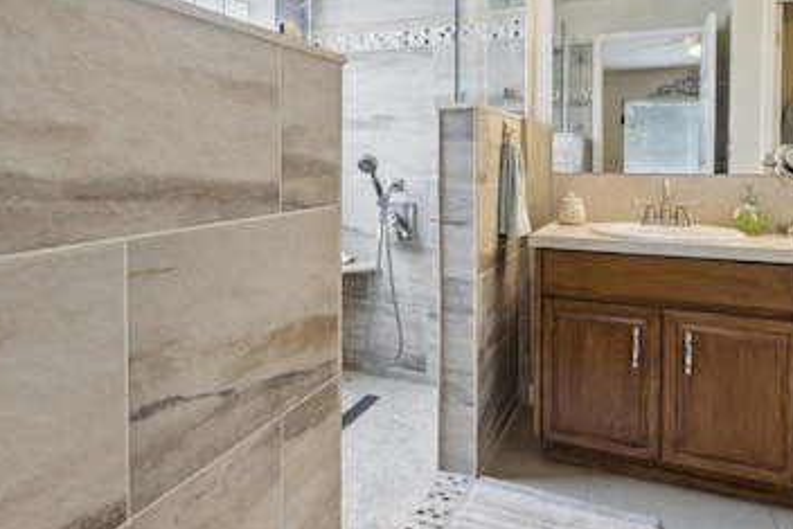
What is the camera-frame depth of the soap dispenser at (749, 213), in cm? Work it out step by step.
Edges: (750, 185), (750, 235)
True size parallel to the image plane ≈ 19.0 cm
Apparent size = 235 - 185 = 50 px
Focal length ≈ 610 px
Distance = focal length · true size / apparent size = 610 · 19.0 / 50 = 231.8 cm
